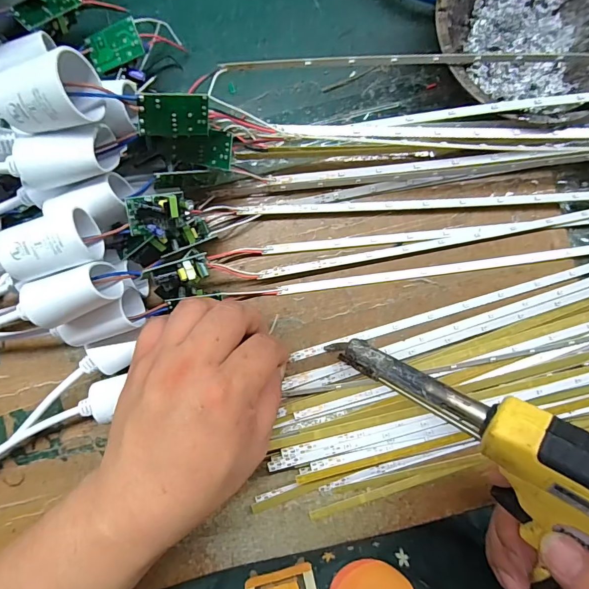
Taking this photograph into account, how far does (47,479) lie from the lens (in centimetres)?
26.3

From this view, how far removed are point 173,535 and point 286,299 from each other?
0.153 metres

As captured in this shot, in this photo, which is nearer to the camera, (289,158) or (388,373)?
(388,373)

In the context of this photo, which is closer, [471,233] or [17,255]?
[17,255]

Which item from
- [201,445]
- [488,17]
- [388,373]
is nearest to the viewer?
[201,445]

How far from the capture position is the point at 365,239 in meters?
0.279

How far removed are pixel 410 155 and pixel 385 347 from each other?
13.7 cm

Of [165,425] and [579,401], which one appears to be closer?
[165,425]

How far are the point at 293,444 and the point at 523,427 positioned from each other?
0.128 m

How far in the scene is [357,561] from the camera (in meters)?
0.243

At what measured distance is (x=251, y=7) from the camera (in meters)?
0.295

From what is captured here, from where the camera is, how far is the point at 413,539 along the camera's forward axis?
0.265 meters

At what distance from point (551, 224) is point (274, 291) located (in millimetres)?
194

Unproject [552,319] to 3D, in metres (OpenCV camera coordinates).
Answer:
(0.172, 0.018, 0.271)

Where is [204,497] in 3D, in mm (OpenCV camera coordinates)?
(-44, 100, 190)

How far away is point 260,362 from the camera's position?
0.209 m

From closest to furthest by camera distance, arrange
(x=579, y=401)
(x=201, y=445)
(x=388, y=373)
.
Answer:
1. (x=201, y=445)
2. (x=388, y=373)
3. (x=579, y=401)

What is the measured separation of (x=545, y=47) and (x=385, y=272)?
186 millimetres

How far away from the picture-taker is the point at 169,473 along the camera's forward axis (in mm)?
184

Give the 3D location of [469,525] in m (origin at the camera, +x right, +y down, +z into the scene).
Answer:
(0.131, 0.174, 0.294)

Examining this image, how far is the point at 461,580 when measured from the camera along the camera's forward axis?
252 mm

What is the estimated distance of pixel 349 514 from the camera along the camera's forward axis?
267mm

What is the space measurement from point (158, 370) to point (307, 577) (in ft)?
0.526
